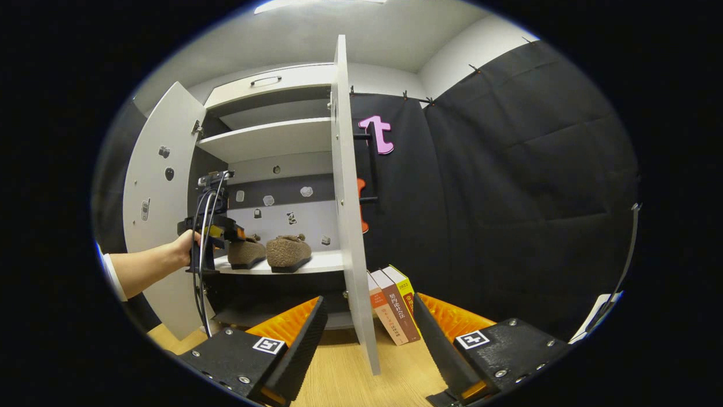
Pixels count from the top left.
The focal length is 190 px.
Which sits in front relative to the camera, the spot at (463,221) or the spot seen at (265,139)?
The spot seen at (265,139).
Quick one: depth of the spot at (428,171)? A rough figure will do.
About 91 cm.
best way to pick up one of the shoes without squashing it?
gentle grip, don't crush the sides
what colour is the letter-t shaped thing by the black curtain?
The t-shaped thing is pink.
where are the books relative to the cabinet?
The books are on the floor next to the cabinet's open right door.
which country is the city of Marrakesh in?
Morocco
